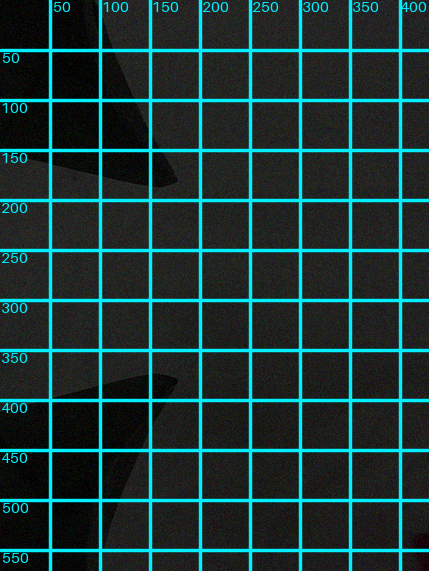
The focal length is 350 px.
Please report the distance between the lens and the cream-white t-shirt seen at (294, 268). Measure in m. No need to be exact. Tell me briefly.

Around 0.22 meters.

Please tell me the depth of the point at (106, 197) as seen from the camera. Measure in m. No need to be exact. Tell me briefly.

Around 0.24 meters.

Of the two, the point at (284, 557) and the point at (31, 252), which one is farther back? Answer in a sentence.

The point at (31, 252) sits farther back.

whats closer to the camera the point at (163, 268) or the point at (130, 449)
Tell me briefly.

The point at (130, 449), by the look of it.

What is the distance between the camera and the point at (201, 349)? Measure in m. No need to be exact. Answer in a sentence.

It's roughly 0.21 meters from the lens.

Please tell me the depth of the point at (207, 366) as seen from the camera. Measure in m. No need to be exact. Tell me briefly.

Roughly 0.21 meters.

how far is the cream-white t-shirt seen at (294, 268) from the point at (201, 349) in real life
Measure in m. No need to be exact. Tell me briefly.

About 0.08 meters, straight-line.

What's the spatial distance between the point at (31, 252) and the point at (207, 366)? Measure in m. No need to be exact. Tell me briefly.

Around 0.14 meters, point to point.

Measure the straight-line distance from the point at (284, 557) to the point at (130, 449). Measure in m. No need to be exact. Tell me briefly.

About 0.14 meters apart.

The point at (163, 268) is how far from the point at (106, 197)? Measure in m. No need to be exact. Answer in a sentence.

It's about 0.07 meters.

